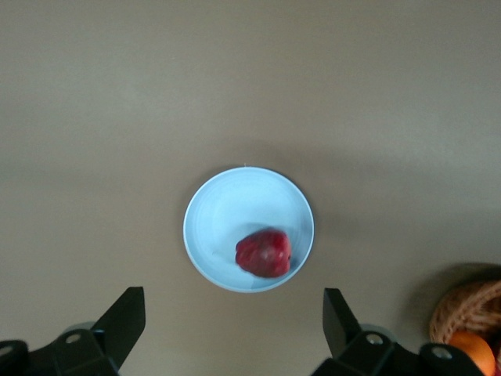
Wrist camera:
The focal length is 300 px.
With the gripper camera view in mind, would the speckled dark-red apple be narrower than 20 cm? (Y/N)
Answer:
Y
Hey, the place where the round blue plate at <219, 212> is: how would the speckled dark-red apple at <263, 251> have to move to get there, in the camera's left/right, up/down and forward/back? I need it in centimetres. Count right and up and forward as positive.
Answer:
-6.7, 5.3, 4.3
